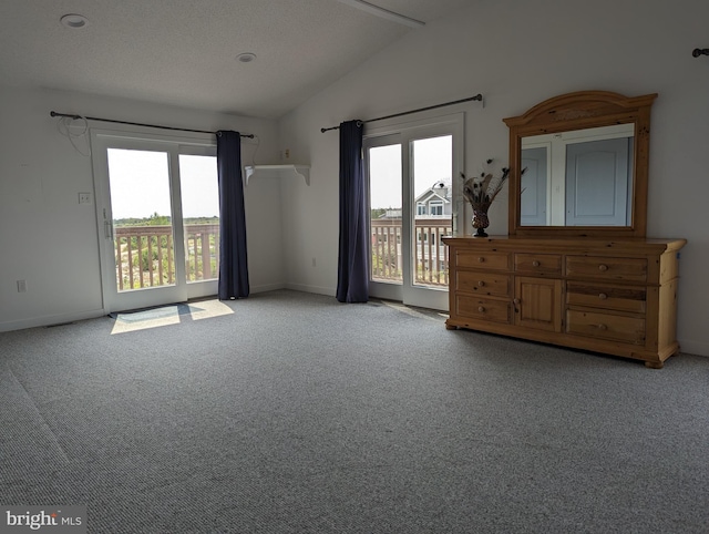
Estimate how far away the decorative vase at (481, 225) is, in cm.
421.1
